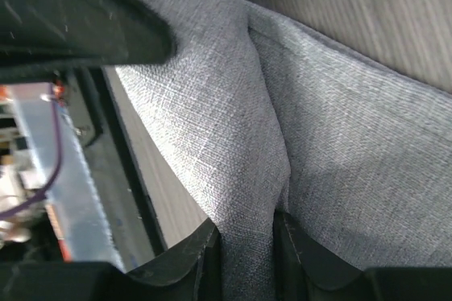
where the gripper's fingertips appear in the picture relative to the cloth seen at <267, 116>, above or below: Below.
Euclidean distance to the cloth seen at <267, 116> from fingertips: 51 mm.
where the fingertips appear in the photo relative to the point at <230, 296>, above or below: Above.
